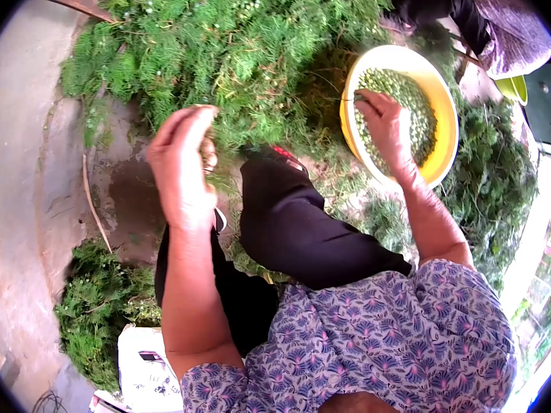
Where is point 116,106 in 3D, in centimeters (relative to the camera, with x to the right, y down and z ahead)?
(-58.4, -36.6, 55.1)

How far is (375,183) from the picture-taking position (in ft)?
2.307

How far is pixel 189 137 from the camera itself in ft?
0.560

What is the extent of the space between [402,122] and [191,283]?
0.331m

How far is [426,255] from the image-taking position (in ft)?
0.924

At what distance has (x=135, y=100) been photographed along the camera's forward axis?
0.542m

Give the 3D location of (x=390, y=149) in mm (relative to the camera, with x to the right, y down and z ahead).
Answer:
(157, -78, 252)

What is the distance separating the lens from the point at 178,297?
204 millimetres

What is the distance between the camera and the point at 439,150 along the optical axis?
56.5cm

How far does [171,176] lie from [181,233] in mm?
55

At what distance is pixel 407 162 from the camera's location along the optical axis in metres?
0.255

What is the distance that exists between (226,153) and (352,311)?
0.514 metres

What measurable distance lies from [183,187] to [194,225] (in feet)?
0.125

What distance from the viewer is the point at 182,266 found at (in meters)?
0.198

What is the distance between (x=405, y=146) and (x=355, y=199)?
1.577 ft

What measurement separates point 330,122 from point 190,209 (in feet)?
1.853

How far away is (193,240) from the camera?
0.195m

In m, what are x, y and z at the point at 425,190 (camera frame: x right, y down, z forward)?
(0.227, -0.023, 0.262)
